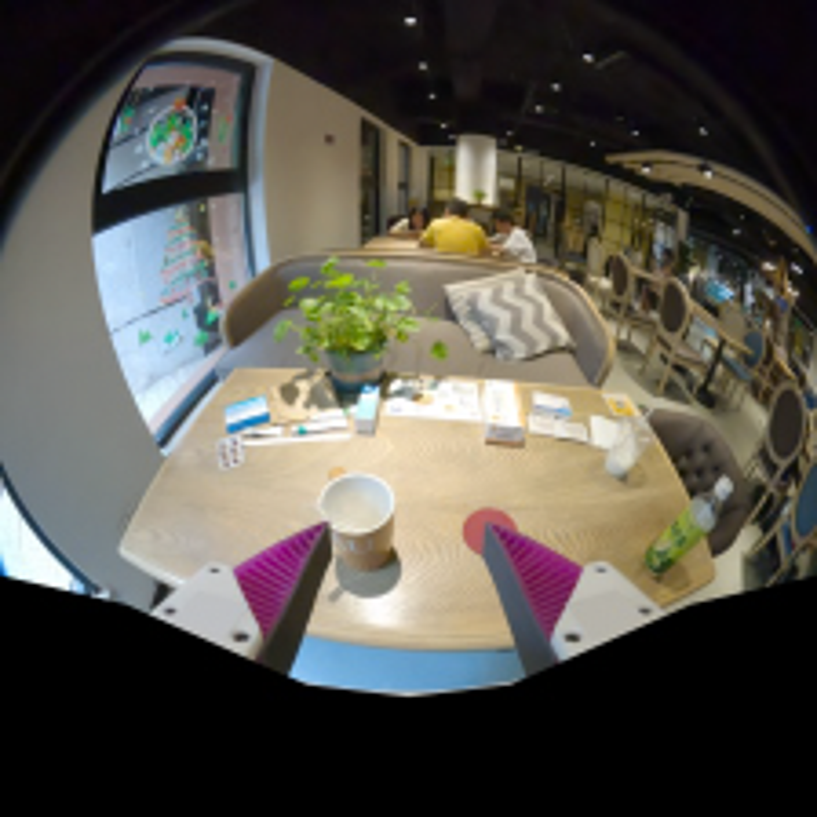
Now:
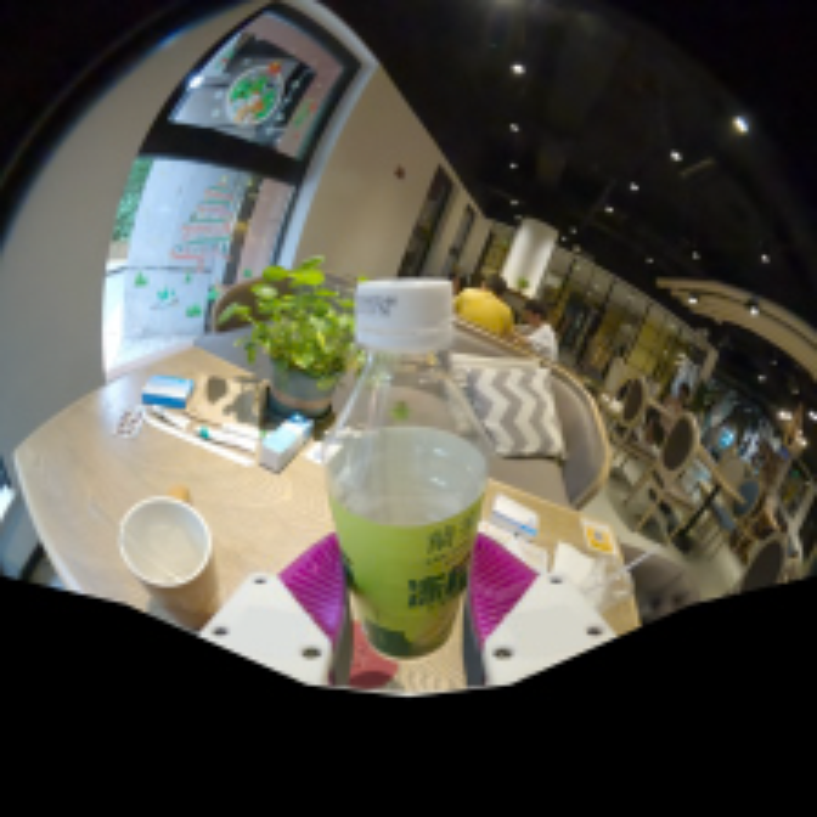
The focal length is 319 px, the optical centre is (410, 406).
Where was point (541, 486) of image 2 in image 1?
[563, 376]
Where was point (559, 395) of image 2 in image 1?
[551, 293]
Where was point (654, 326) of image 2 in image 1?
[618, 199]
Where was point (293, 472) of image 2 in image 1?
[384, 429]
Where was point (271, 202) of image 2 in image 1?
[226, 215]
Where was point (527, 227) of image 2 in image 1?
[464, 143]
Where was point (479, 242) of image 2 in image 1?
[422, 169]
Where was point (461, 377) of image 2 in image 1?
[462, 304]
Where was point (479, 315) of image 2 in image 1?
[454, 241]
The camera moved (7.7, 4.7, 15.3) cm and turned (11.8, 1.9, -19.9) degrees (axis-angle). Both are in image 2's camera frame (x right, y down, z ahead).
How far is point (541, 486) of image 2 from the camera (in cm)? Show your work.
Same point in image 1: (563, 376)
Lens distortion: too large to triangulate
Estimated depth ~ 109.4 cm
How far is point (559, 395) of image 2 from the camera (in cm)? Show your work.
Same point in image 1: (551, 293)
Lens distortion: too large to triangulate
Estimated depth ~ 139.2 cm
